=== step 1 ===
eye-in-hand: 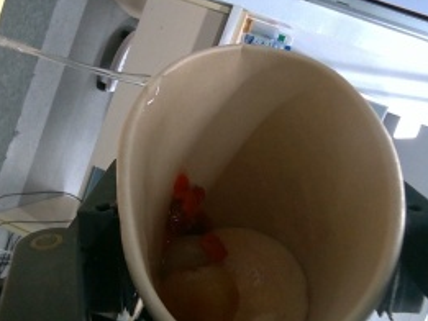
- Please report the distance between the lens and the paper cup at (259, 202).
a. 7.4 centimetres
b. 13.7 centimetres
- b
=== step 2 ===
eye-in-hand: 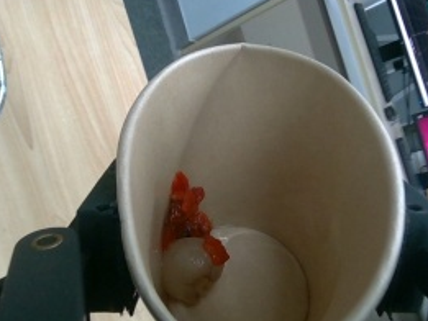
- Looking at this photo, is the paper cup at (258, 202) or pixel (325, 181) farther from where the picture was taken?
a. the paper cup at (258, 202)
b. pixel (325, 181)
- a
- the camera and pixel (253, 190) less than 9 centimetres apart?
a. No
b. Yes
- a
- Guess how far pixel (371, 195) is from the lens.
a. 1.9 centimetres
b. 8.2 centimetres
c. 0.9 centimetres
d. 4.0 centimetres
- b
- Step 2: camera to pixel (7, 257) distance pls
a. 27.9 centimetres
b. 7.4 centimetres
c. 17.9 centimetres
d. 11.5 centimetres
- a
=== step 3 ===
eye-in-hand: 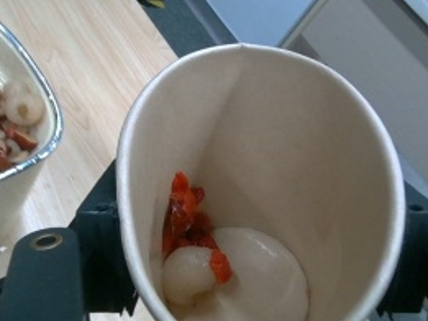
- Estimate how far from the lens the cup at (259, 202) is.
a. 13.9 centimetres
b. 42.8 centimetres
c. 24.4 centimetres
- a
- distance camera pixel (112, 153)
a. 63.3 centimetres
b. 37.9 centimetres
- b
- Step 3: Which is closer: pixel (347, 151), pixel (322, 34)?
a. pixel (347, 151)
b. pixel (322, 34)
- a
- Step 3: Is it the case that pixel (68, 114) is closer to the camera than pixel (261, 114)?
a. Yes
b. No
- b
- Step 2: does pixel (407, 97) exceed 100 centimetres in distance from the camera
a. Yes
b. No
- a
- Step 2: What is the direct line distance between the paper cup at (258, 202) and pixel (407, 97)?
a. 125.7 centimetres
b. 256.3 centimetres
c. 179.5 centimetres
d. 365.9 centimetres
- c
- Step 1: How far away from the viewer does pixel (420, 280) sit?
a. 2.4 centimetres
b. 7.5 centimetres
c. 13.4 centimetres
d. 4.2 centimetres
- b
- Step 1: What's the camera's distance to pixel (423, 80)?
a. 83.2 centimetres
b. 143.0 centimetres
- b
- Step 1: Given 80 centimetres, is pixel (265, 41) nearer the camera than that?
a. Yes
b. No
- b
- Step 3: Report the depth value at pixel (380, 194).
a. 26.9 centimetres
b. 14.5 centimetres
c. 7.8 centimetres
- c
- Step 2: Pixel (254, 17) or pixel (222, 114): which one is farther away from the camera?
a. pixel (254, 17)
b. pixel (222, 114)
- a
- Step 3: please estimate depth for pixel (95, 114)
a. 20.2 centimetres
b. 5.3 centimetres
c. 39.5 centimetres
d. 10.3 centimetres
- c
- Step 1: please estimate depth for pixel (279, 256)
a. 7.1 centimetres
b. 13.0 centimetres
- b
